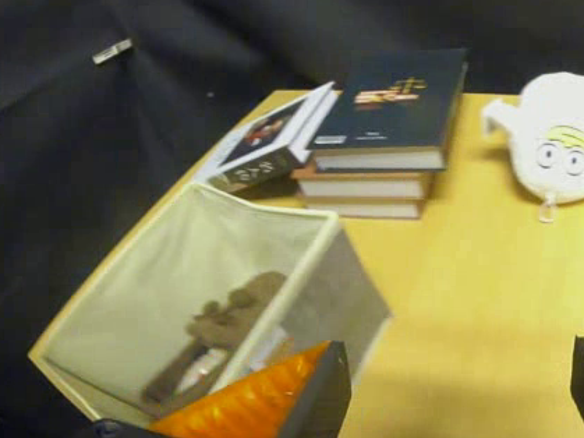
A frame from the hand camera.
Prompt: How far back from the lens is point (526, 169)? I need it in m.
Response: 0.460

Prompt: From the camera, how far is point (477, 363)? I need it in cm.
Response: 37.6

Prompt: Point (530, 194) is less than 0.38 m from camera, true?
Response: No

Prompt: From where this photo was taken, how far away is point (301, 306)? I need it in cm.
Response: 32.6

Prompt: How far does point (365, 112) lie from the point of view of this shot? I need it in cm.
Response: 54.3

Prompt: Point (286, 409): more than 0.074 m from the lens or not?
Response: Yes

